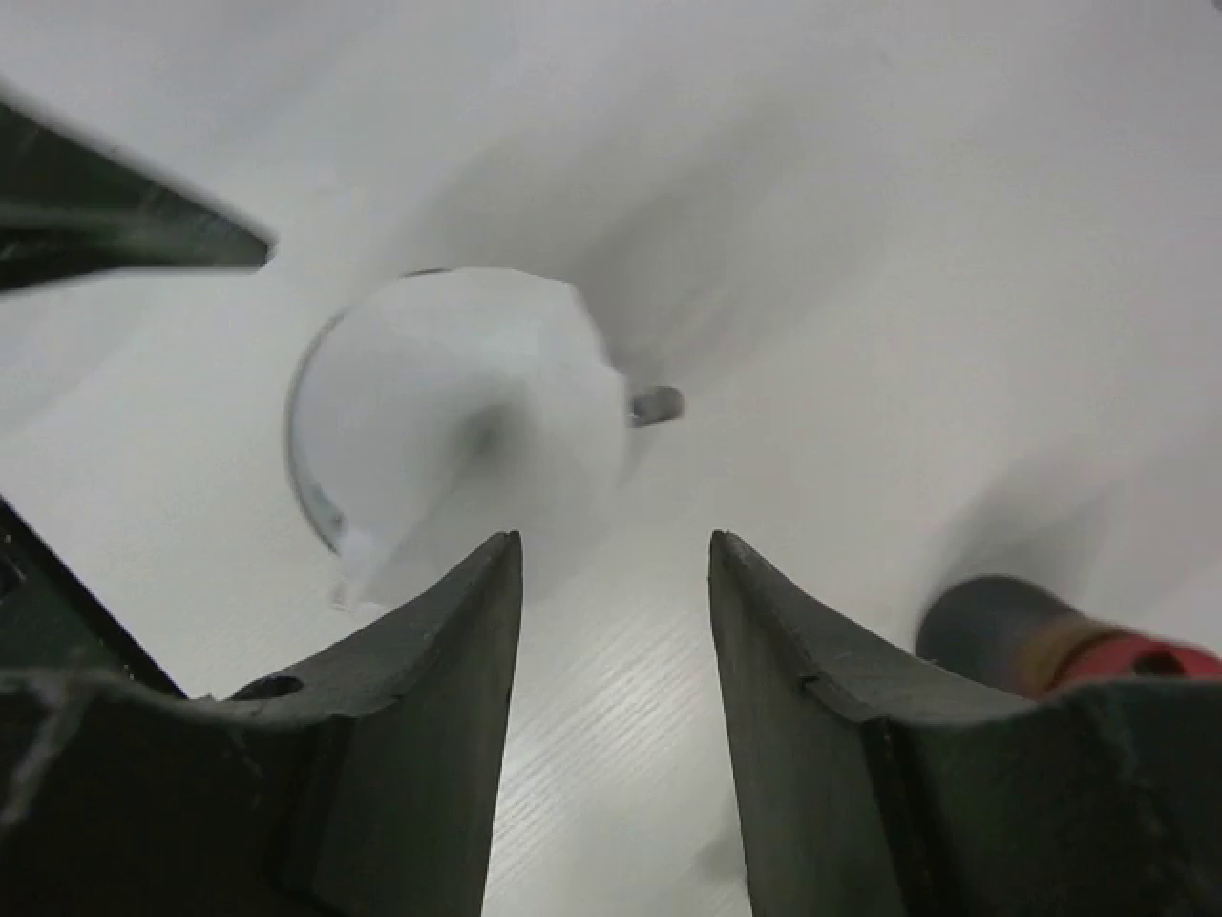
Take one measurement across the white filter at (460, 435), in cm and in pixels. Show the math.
True span ≈ 9.8 cm
Edges: (292, 456), (627, 416)
Apparent span = sqrt((627 - 292)^2 + (456 - 416)^2) = 337 px
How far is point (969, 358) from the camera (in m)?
0.423
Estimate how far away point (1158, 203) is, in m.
0.431
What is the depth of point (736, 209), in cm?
41.4
